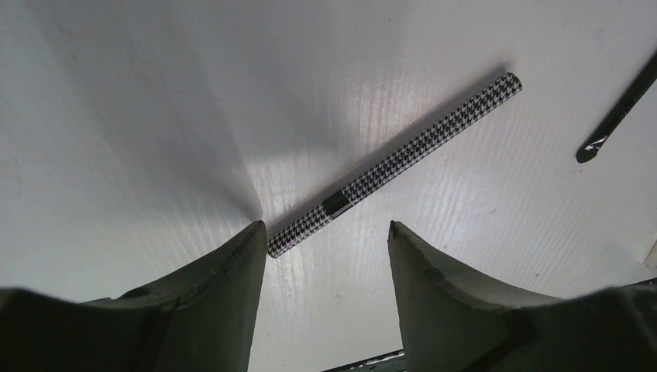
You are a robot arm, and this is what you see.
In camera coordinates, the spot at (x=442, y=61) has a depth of 124 millimeters.
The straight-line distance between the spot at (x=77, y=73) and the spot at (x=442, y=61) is 120 millimeters.
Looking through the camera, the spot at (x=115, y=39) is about 94 millimeters away.
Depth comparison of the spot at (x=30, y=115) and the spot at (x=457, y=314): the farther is the spot at (x=30, y=115).
